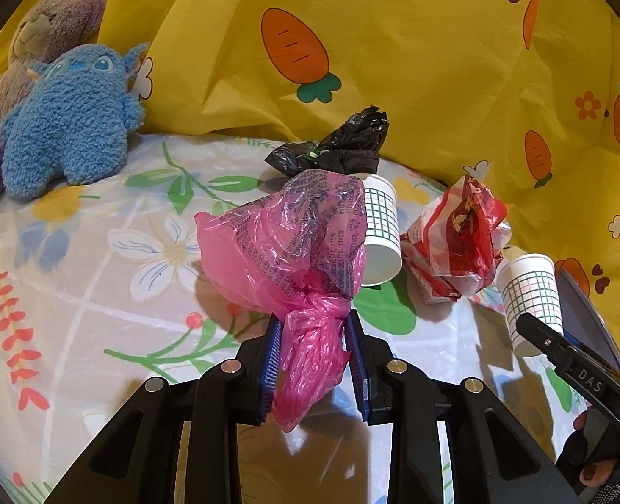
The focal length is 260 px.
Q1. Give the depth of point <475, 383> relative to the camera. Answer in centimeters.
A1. ~5.7 centimeters.

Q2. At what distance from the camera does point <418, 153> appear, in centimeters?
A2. ~37.1 centimeters.

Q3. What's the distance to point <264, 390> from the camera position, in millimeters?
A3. ~68 millimeters.

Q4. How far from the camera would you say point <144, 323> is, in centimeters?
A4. ~12.6 centimeters.

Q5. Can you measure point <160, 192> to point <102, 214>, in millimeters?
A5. ~61 millimeters.

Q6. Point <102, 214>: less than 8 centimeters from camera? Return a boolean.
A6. False

